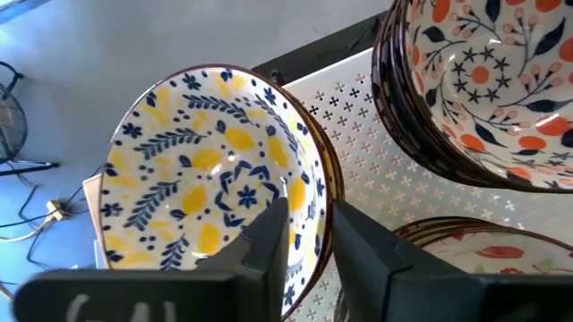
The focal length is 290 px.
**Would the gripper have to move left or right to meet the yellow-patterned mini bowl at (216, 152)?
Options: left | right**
left

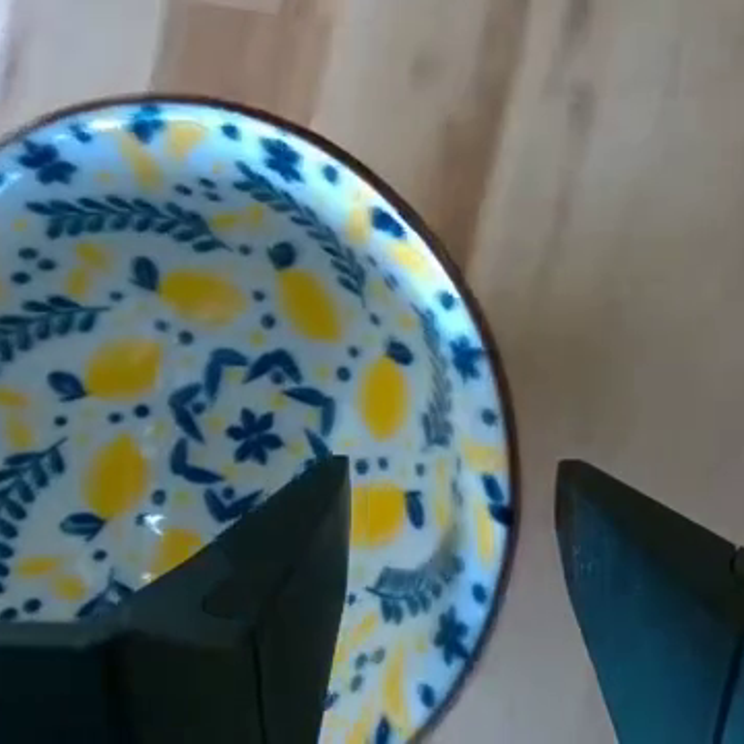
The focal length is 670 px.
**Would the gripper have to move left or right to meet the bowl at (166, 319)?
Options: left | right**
left

